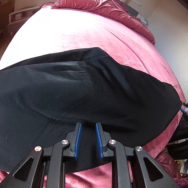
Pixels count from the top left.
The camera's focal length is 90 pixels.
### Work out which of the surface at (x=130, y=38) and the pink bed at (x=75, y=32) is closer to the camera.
The pink bed at (x=75, y=32)

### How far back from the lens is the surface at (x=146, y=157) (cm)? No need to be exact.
~5 centimetres

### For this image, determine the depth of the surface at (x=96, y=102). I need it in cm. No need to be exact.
~16 centimetres

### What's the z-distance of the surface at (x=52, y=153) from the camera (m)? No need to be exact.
~0.05 metres

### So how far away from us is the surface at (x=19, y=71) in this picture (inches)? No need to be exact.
~5 inches

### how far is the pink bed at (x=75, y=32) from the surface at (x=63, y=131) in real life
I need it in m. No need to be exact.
~0.35 metres

